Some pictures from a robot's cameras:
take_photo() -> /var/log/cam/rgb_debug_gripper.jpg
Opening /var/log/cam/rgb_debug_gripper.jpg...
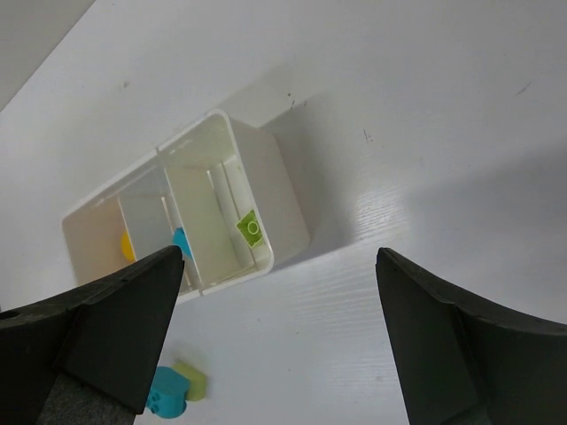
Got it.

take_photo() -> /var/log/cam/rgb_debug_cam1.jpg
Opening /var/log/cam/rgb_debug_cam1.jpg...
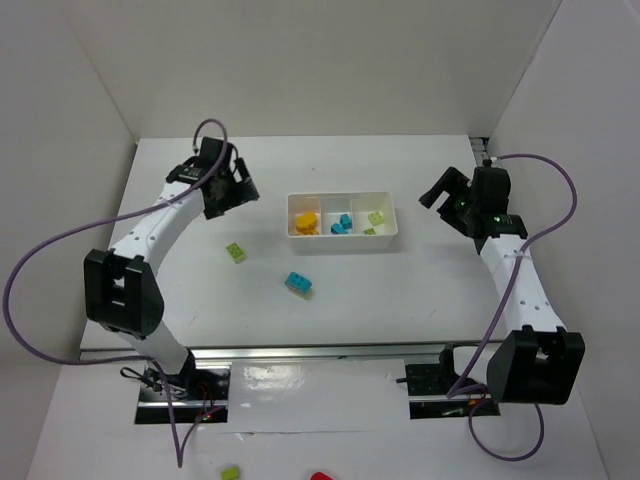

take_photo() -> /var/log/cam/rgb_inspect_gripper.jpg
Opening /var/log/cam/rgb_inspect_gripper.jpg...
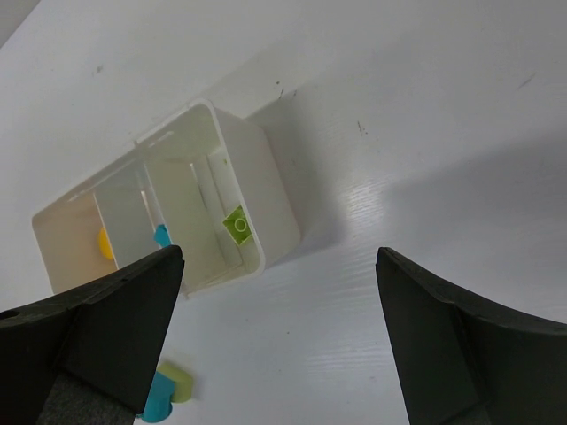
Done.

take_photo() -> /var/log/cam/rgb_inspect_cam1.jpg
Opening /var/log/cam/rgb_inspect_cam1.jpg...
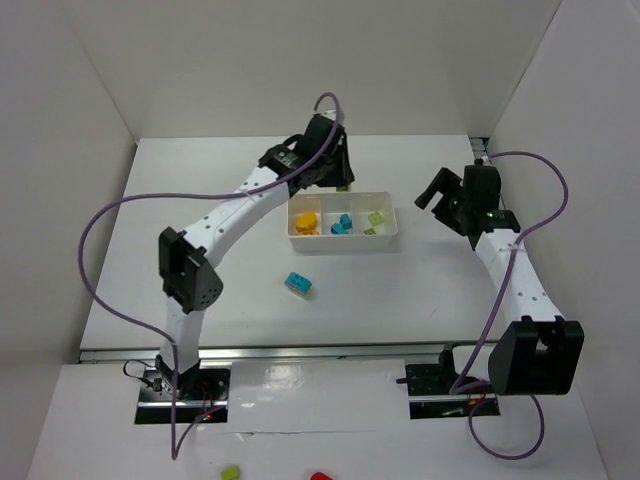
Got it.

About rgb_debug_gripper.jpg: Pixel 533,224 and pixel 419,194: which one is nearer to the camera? pixel 533,224
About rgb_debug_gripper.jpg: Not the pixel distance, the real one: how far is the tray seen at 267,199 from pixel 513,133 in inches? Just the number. 7.7
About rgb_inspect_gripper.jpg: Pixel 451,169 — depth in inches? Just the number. 10.6
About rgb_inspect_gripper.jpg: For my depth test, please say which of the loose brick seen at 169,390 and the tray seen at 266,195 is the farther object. loose brick
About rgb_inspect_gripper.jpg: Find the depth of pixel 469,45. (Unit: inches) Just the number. 10.0
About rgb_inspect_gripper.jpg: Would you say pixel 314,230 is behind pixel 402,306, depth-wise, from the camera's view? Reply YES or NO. YES
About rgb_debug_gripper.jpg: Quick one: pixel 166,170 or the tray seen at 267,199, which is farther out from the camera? pixel 166,170
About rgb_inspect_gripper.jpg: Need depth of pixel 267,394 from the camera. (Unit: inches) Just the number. 14.8
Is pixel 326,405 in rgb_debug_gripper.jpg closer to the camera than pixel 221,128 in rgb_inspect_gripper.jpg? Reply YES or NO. NO
